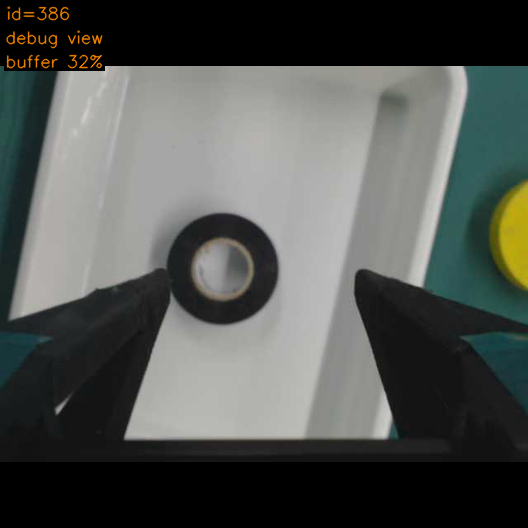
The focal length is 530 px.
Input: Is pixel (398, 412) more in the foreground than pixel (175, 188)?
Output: Yep.
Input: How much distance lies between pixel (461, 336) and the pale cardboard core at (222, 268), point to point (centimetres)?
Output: The distance of pixel (461, 336) from the pale cardboard core at (222, 268) is about 23.4 cm.
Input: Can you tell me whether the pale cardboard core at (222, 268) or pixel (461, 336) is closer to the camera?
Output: Out of the pale cardboard core at (222, 268) and pixel (461, 336), closest to the camera is pixel (461, 336).
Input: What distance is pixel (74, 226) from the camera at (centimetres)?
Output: From where the picture was taken, pixel (74, 226) is about 32.3 cm away.
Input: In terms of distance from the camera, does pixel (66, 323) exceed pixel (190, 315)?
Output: Nope.
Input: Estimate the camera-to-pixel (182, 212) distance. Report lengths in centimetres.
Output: Pixel (182, 212) is at a depth of 33.5 cm.
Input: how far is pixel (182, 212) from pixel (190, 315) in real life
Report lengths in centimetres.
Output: The distance separating pixel (190, 315) and pixel (182, 212) is roughly 6.7 cm.
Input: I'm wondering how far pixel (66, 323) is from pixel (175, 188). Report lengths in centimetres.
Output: Pixel (175, 188) and pixel (66, 323) are 23.3 cm apart.
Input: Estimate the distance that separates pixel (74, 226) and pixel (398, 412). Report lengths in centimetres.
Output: The segment joining pixel (74, 226) and pixel (398, 412) has a length of 24.8 cm.
